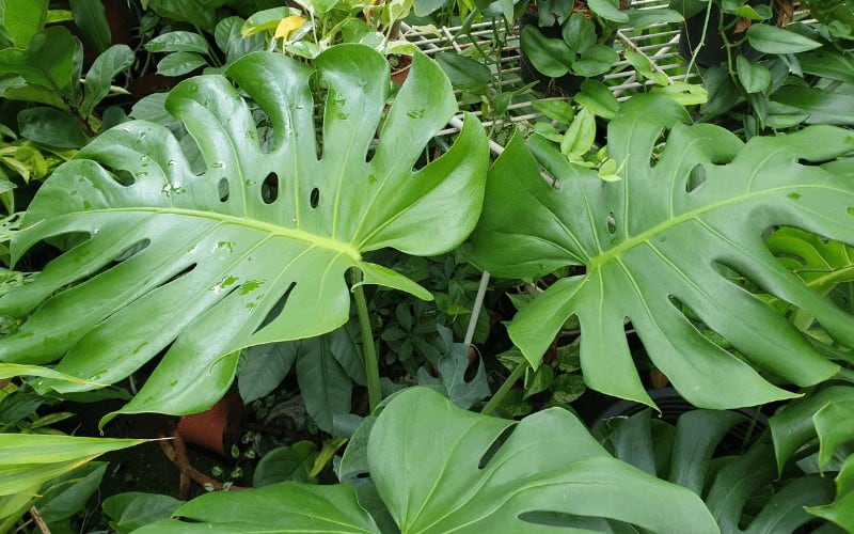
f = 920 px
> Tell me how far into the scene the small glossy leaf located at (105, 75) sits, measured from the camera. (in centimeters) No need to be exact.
122cm.
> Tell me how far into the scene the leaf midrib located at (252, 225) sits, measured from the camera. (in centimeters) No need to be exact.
92cm.
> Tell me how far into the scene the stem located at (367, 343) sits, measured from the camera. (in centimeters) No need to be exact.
96cm.
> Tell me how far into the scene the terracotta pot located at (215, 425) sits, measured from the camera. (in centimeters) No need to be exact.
127cm.
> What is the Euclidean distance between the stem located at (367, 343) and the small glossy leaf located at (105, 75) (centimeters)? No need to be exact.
56cm.
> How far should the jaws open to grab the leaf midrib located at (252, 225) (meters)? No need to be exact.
0.01m.
